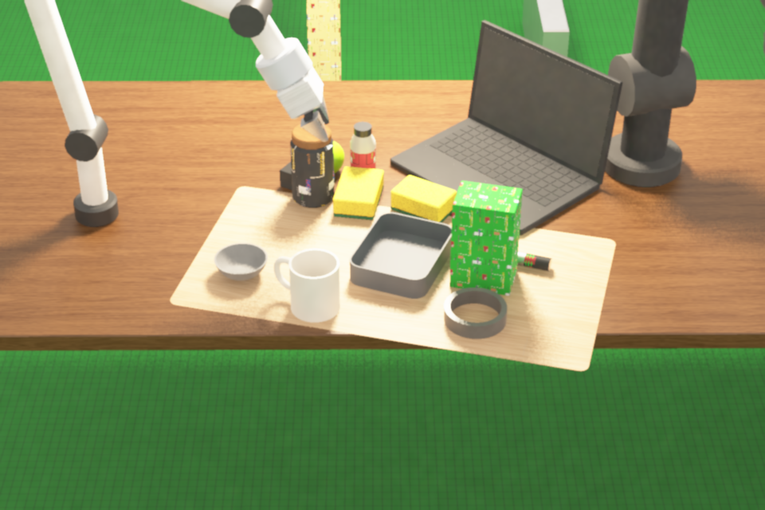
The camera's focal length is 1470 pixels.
Between the laptop near (525, 127) and the roll of tape near (471, 327), the one closer to the camera is the roll of tape.
The estimated depth of the jar near (311, 168) from the camera is 2.4 metres.
The physical width of the roll of tape near (471, 327) comes out to 0.1 metres.
